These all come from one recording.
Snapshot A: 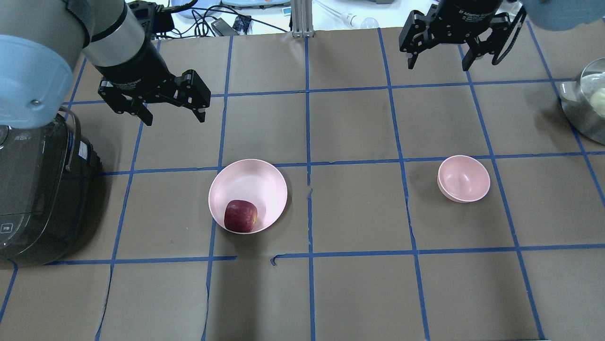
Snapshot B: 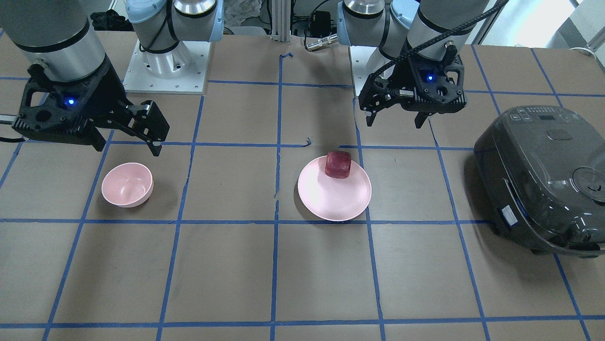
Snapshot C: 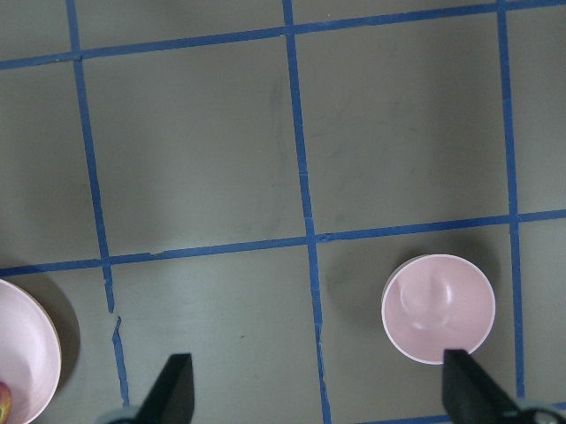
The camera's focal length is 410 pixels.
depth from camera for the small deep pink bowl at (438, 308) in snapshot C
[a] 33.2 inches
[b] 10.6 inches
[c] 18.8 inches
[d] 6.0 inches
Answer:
[c] 18.8 inches
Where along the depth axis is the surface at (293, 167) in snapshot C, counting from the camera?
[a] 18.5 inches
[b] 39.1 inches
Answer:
[a] 18.5 inches
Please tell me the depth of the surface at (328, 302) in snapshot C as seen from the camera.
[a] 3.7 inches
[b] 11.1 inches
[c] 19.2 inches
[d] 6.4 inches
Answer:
[c] 19.2 inches
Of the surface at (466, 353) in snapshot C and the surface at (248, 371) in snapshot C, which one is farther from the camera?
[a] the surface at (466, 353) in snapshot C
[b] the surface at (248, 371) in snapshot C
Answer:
[b] the surface at (248, 371) in snapshot C
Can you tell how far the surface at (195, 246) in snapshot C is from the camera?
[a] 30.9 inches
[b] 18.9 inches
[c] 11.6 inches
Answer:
[b] 18.9 inches
